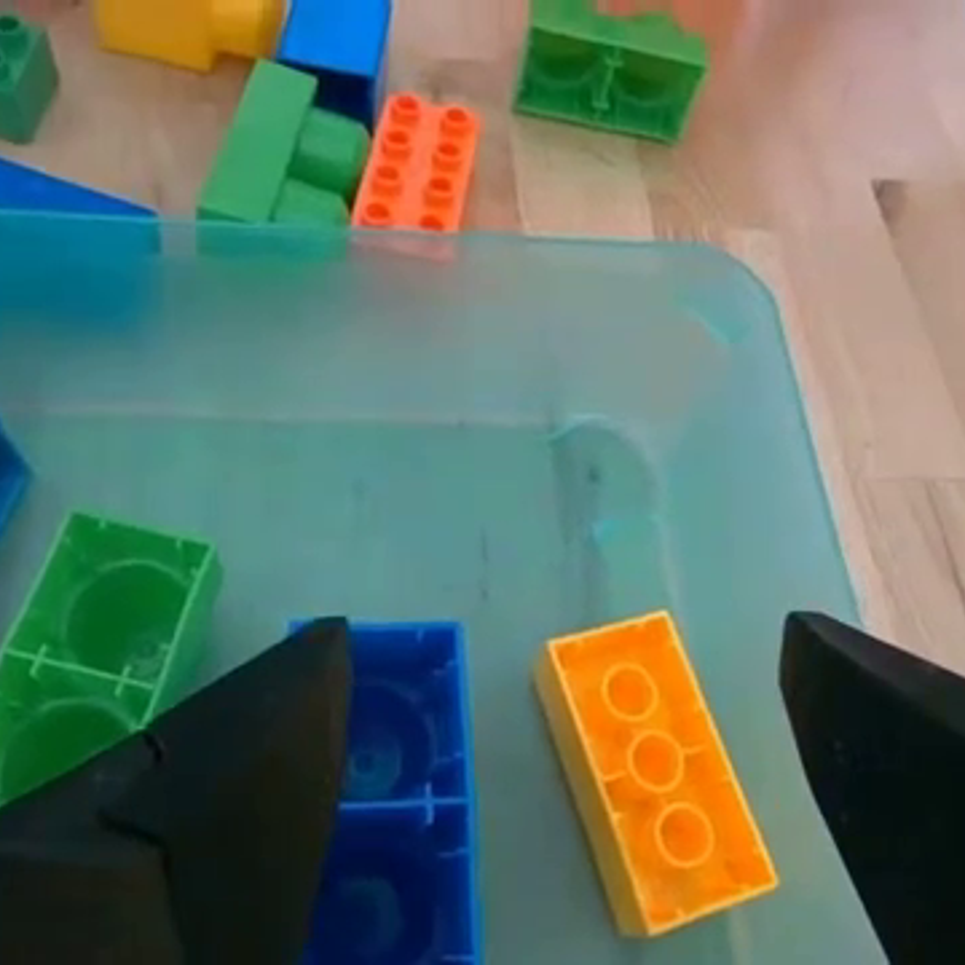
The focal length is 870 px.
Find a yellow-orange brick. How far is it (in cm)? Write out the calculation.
Location: (663, 770)
Edges: (571, 799), (724, 747)
Apparent size = √((724 − 571)² + (799 − 747)²) = 162 px
Physical size ≈ 3.6 cm
Distance from the camera = focal length × physical size ÷ apparent size = 870 × 3.6 ÷ 162 = 19.3 cm
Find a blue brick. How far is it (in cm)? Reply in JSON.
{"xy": [400, 778], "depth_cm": 16.1}
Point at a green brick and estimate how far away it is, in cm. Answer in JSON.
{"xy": [79, 668], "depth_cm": 16.7}
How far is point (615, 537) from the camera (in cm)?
24.2
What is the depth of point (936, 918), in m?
0.076
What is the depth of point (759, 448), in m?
0.205
